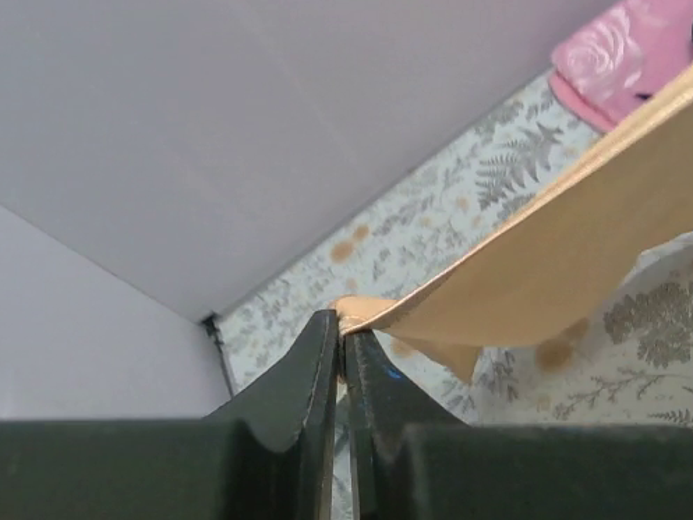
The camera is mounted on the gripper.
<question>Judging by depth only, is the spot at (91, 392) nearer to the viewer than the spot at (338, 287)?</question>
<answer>Yep.</answer>
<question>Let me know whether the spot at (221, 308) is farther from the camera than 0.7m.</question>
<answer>Yep.</answer>
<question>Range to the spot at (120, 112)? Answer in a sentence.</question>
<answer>I'd estimate 0.654m.</answer>
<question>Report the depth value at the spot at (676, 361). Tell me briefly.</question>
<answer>Depth: 0.529m.</answer>
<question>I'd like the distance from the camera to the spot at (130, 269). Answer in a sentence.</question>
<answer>It's roughly 0.799m from the lens.</answer>
